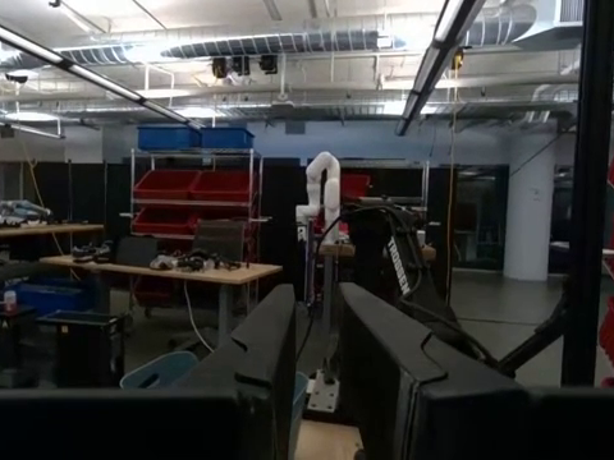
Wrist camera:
What's the range from the camera to the spot at (x=589, y=110)? Answer in meters. Leave out the unit. Answer: 0.68
How far into the scene is the spot at (x=463, y=147), counting from the camera? Answer in meters. Leave out the unit. Answer: 5.09
Please tell me the depth of the spot at (x=476, y=261) as seen from the camera. Answer in meters. Leave out the unit. Answer: 5.14
Going by depth from the camera, is the spot at (x=347, y=72) the nearer one relative to the spot at (x=393, y=22)? Return a boolean. Answer: false
The spot at (x=91, y=101) — depth? Answer in meters. Leave out the unit. Answer: 4.74
What's the distance from my viewpoint to the spot at (x=0, y=120)? Answer in meters. Leave out the unit. Answer: 4.72
